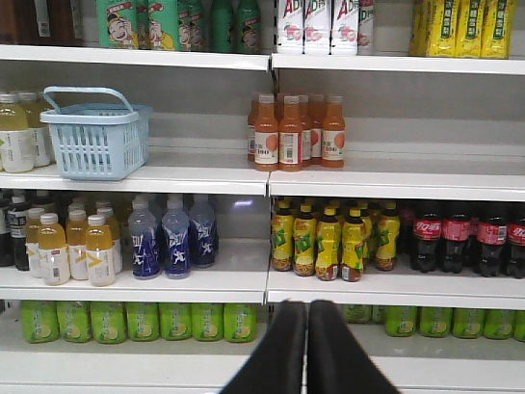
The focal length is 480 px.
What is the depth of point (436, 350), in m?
1.463
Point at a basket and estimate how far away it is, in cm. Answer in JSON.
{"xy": [92, 144], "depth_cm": 108.8}
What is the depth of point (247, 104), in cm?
145.0
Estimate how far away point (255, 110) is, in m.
1.343
